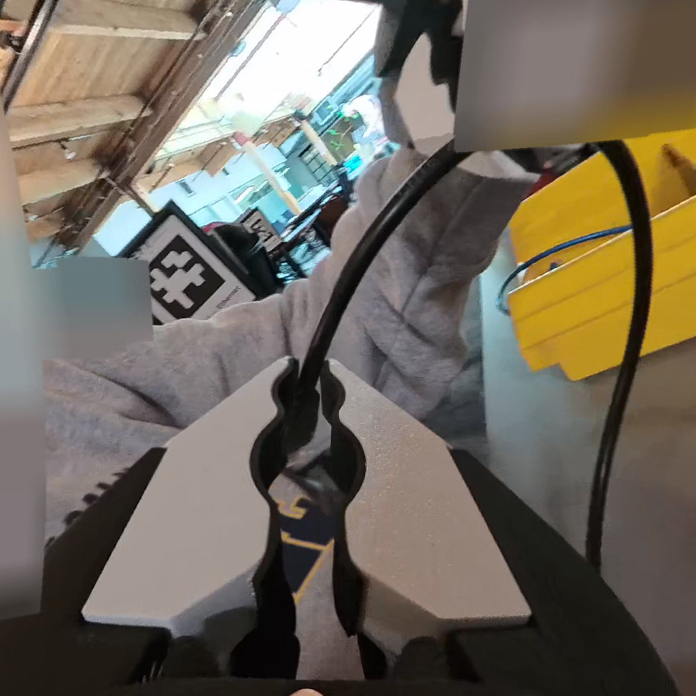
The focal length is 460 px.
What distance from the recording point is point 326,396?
0.123 meters

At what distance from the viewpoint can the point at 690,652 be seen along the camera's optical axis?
199 mm

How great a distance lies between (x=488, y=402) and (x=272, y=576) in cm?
26.4

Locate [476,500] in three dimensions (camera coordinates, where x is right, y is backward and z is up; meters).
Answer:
(0.023, -0.082, -0.029)

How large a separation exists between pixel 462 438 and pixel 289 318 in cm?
21.9

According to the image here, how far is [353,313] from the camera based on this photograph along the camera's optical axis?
34.9 cm

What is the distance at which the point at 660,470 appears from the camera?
0.282m

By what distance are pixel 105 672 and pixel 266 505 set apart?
3.4cm

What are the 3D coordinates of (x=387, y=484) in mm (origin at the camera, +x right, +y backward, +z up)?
(7, -85, -27)

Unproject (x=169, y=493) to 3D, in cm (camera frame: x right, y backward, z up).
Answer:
(-3.3, -7.9, -2.8)

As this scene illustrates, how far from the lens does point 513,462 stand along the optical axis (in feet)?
1.192

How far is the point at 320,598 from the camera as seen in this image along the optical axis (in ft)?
0.987

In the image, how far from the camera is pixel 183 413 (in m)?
0.387

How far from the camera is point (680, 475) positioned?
272 millimetres

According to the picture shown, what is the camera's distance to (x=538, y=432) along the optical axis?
0.373 m
